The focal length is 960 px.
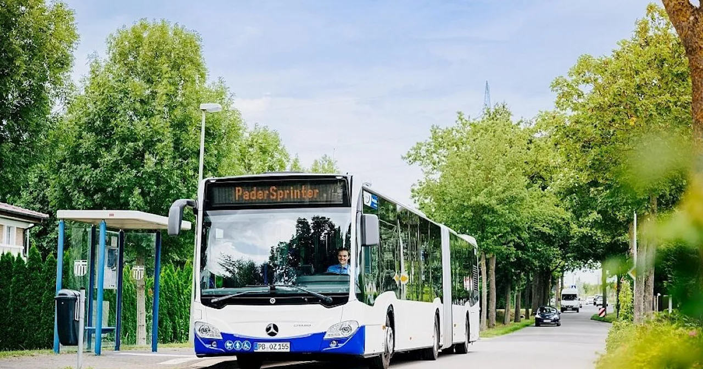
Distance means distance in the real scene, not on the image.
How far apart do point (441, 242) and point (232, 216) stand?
925 cm

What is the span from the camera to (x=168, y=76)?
104 ft

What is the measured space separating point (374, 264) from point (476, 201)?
106 feet

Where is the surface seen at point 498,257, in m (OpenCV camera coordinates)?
(7.90, 3.91, 51.66)

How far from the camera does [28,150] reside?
21172mm

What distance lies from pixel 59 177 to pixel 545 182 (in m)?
35.2

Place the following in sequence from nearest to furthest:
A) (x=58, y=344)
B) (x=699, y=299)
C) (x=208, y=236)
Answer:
(x=699, y=299) < (x=208, y=236) < (x=58, y=344)

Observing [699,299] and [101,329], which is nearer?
[699,299]

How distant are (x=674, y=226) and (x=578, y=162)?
2391cm

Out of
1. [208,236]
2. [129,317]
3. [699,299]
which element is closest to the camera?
[699,299]

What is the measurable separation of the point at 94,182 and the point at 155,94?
3.52 metres

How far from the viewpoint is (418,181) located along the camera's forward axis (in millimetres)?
53781

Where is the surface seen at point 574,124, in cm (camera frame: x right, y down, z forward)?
(598, -160, 2573)

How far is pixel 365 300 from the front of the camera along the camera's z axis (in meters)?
14.9

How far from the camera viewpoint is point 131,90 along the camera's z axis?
103 feet

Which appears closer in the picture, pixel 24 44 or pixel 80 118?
pixel 24 44

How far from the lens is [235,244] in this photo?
14.8 meters

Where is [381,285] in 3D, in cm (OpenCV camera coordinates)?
(50, 168, 1602)

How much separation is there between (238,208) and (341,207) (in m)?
1.62

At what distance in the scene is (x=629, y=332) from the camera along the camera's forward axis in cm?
1345

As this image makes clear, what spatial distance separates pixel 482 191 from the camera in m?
47.8

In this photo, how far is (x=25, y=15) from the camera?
20.5m

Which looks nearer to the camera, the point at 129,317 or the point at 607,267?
the point at 607,267
